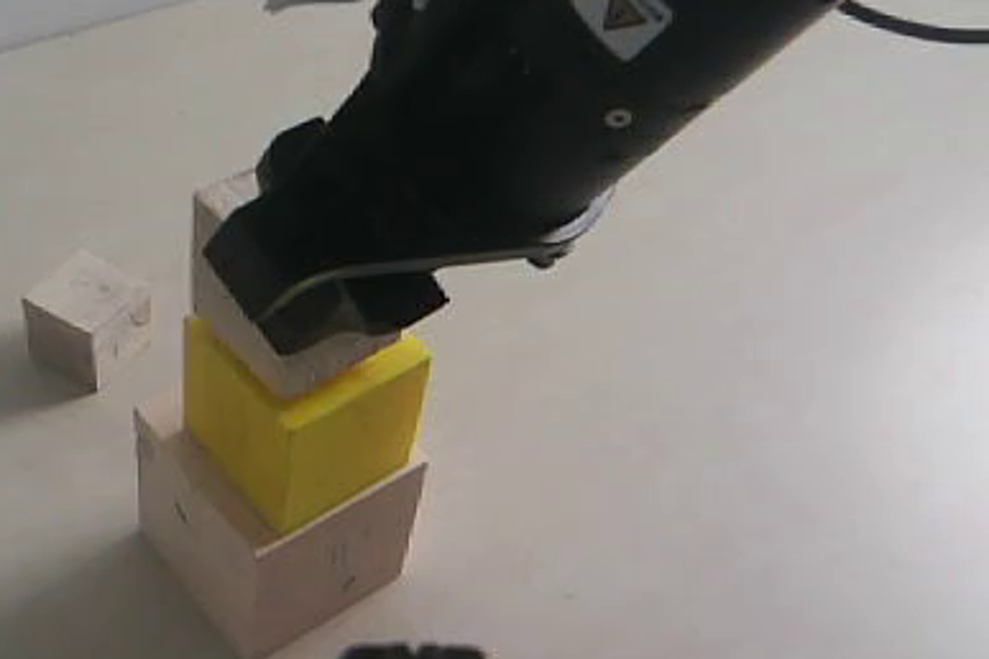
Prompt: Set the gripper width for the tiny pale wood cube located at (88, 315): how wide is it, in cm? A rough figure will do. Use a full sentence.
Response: Edge to edge, the tiny pale wood cube located at (88, 315) spans 5 cm.

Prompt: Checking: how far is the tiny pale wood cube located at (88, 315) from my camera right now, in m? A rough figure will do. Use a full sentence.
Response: The range from the camera to the tiny pale wood cube located at (88, 315) is 0.55 m.

